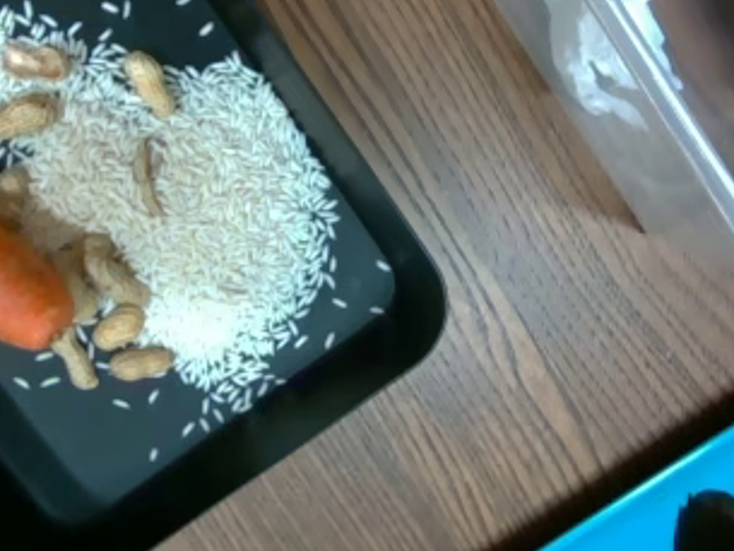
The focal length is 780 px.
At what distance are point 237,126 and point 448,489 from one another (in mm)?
169

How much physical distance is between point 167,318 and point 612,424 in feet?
0.610

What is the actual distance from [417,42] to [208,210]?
101mm

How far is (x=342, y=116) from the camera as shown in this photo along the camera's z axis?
29.4cm

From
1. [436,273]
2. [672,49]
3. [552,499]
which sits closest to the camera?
[436,273]

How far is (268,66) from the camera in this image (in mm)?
280

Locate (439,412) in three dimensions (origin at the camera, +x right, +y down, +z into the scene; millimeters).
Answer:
(28, 55, 320)

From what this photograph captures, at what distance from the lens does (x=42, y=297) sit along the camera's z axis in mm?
257

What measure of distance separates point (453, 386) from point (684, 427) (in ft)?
0.329

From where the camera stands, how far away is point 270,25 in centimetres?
28.5

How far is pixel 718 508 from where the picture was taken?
92 millimetres

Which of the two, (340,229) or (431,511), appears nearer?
(340,229)

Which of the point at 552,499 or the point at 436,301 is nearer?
the point at 436,301

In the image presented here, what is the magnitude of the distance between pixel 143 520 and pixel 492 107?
0.207 meters

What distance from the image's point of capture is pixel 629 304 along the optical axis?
324mm

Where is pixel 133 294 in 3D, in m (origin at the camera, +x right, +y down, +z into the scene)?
(-0.087, 0.007, 0.286)

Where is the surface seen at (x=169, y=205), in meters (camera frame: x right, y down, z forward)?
(-0.073, -0.026, 0.284)

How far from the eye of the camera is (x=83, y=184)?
277mm

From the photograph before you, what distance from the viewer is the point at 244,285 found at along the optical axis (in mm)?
294

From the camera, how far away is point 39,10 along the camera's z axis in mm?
268

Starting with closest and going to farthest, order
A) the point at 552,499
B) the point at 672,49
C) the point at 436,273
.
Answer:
the point at 436,273 → the point at 672,49 → the point at 552,499

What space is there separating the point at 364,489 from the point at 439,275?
0.322ft

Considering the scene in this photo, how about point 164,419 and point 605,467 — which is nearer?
point 164,419
